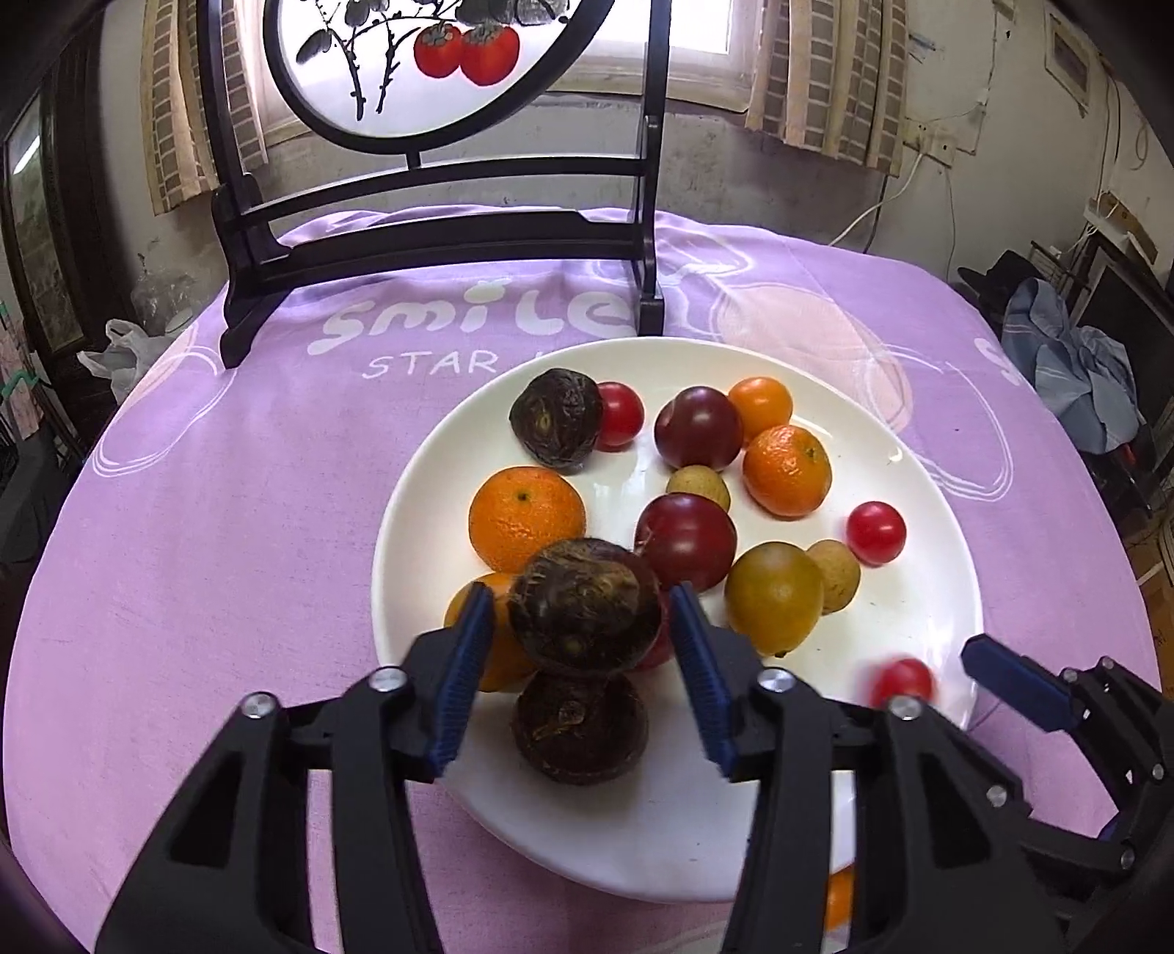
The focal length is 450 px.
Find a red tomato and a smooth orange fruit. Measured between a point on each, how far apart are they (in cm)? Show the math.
Red tomato: at (874, 525), depth ~ 17.0 cm
Smooth orange fruit: at (523, 508), depth ~ 15.9 cm
Gap across the image ~ 15.1 cm
Depth gap = 17.0 - 15.9 = 1.1 cm
Distance = sqrt(gap across the image**2 + depth gap**2) = sqrt(15.1**2 + 1.1**2) = 15.1 cm
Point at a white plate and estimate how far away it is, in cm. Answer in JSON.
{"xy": [662, 833], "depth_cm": 10.9}
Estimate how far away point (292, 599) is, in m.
0.169
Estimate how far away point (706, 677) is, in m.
0.084
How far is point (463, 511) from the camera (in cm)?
18.8
